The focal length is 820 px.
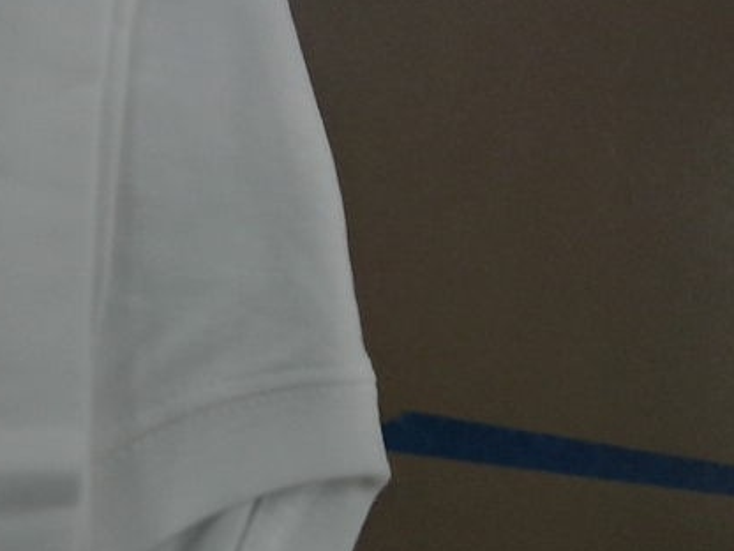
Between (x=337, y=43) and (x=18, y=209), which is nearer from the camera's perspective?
(x=18, y=209)

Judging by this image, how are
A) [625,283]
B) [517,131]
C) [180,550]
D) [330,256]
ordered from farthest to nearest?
[625,283]
[517,131]
[330,256]
[180,550]

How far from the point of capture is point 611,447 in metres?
0.236

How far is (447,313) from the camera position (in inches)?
7.95

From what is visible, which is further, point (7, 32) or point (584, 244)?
point (584, 244)

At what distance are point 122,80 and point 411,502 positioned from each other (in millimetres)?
114

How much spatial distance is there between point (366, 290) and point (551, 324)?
6.3cm

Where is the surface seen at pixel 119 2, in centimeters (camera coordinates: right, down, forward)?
(-4.8, -5.3, 15.6)

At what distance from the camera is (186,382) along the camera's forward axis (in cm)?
15.9

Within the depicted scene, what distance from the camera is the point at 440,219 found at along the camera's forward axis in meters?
0.202

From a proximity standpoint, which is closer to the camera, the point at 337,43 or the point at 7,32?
the point at 7,32

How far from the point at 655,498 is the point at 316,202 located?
14.5cm

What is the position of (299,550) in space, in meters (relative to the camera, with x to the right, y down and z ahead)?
(-0.014, 0.058, 0.172)

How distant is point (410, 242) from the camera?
7.72 inches

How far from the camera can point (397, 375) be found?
0.631ft

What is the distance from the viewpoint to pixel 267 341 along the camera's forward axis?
0.169 metres

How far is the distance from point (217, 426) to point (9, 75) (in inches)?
2.98

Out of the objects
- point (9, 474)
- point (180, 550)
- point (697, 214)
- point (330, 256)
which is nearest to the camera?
point (9, 474)

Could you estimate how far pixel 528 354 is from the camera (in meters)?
0.218

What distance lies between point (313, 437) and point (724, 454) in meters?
0.163

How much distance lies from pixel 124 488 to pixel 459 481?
0.086m

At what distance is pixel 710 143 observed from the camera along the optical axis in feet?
0.895

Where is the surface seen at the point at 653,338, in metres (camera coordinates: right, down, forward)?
(0.087, 0.019, 0.250)
